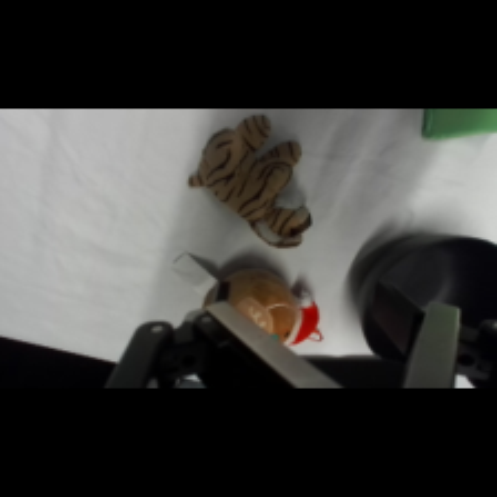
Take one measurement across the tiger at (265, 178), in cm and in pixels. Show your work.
Physical size: about 11.8 cm
Edges: (210, 138), (308, 210)
Size in pixels = sqrt((308 - 210)^2 + (210 - 138)^2) = 122 px
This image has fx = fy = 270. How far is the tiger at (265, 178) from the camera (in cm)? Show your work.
Depth = focal length * physical size / size in pixels = 270 * 11.8 / 122 = 26.1 cm
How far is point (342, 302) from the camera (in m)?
0.369
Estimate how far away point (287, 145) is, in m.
0.276
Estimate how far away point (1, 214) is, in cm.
30.6
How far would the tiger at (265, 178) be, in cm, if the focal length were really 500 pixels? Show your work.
Depth = focal length * physical size / size in pixels = 500 * 11.8 / 122 = 48.4 cm
